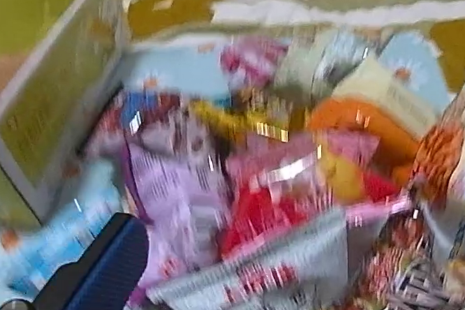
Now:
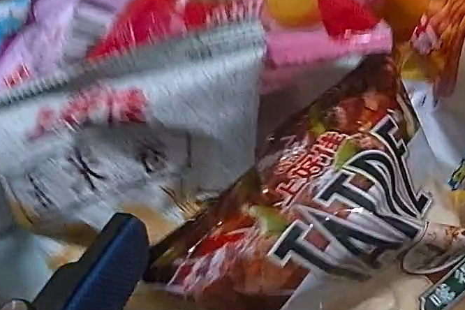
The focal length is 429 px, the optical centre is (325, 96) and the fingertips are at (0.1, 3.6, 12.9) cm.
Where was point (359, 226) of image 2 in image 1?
[422, 302]
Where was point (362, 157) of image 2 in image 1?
[416, 264]
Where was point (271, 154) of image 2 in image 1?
[359, 267]
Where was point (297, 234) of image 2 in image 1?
out of view
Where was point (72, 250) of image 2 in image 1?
out of view
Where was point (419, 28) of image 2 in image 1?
[414, 170]
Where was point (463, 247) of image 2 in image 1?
out of view
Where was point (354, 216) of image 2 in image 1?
[419, 297]
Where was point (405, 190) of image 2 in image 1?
[435, 275]
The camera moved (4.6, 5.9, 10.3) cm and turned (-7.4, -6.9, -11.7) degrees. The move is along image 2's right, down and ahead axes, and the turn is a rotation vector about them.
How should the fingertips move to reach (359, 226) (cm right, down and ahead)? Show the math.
Same point in image 1: (422, 302)
Lens distortion: significant, but it mostly cancels in the depth
Without the rotation = (422, 302) rotated by (7.4, 6.9, 11.7) degrees = (433, 262)
Shift in x = 433 − 359 = 74 px
Pixels from centre = 433 − 325 = 108 px
Depth = (focal length × move right − pixels from centre × move ahead) / shift = (429 × 4.6 − 108 × 10.3) / 74 = (1973.4 − 1112.4) / 74 = 861 / 74 = 11.6 cm
Right of the camera = (x − centre x) × depth / focal length = (359 − 325) × 11.6 / 429 = 0.9 cm
Down from the camera = (y − centre y) × depth / focal length = (226 − 96) × 11.6 / 429 = 3.5 cm
From the fingertips = (right, down, depth) − fingertips = (0.9, 3.5, 11.6) − (0.1, 3.6, 12.9) = (0.8, -0.1, -1.3) cm
Between the fingers? yes
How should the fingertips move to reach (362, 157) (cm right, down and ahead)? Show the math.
Same point in image 1: (416, 264)
Lens distortion: too large to triangulate
Depth ≈ 12.0 cm
Right of the camera = (x − centre x) × depth / focal length = (362 − 325) × 12.0 / 429 = 1.0 cm
Down from the camera = (y − centre y) × depth / focal length = (157 − 96) × 12.0 / 429 = 1.7 cm
From the fingertips = (right, down, depth) − fingertips = (1.0, 1.7, 12.0) − (0.1, 3.6, 12.9) = (0.9, -1.9, -0.9) cm
Between the fingers? no
